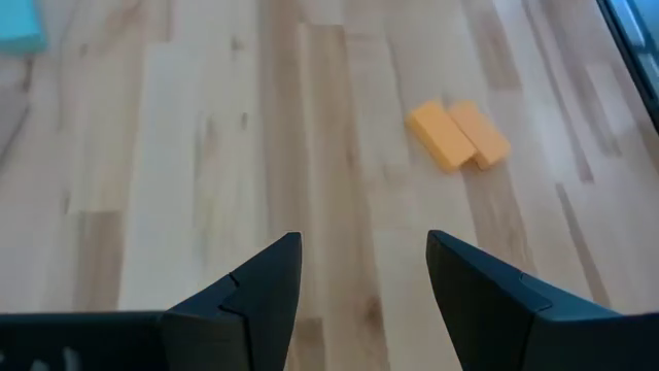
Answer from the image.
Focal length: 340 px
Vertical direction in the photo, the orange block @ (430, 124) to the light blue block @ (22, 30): up.
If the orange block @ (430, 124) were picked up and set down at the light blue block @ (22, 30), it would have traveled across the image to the left.
